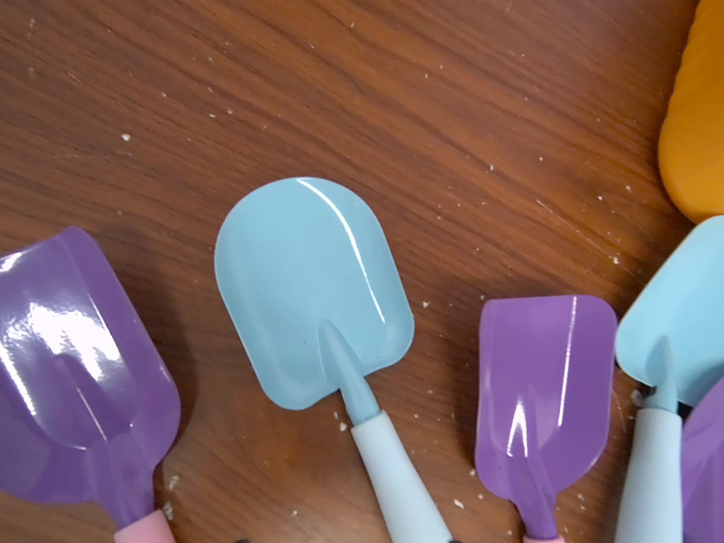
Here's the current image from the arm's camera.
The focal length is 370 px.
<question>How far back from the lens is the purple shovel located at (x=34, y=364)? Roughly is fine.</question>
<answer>14 cm</answer>
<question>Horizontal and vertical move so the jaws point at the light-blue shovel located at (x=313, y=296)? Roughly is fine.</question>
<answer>Left 1 cm / up 2 cm</answer>
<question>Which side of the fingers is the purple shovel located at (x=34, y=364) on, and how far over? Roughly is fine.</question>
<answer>Left 11 cm</answer>
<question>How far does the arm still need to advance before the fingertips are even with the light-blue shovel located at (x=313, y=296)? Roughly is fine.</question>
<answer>9 cm</answer>
